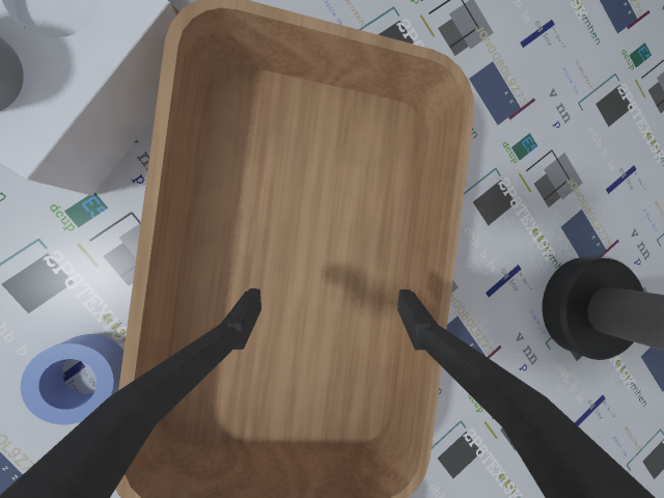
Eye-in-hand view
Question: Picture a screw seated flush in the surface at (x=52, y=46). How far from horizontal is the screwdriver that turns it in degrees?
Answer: about 90 deg

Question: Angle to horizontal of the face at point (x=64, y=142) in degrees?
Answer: about 89 deg

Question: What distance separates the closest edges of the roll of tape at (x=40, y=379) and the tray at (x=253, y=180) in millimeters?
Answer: about 21 mm

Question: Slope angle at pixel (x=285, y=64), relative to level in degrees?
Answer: about 90 deg

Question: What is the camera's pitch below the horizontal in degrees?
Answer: about 80 deg

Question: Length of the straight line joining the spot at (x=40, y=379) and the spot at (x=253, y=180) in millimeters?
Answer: about 184 mm

